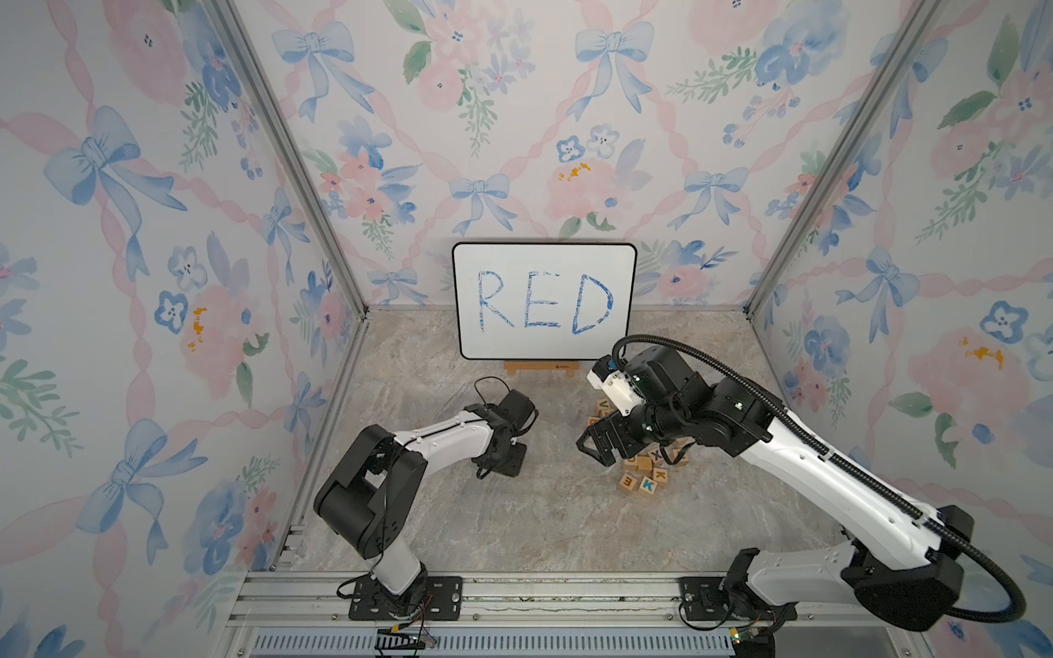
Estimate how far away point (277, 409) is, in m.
0.870
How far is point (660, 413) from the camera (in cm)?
55.2
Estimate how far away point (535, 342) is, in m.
1.021
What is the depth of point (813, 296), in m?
1.028
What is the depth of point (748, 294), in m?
1.242
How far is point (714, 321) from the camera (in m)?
1.212
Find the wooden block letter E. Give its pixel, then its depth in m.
(628, 482), 0.875 m
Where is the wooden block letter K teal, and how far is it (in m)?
(646, 487), 0.867 m
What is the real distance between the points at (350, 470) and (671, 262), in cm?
98.4
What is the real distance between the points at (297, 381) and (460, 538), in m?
0.517
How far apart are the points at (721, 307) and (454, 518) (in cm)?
97.8
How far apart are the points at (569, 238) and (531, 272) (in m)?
0.209
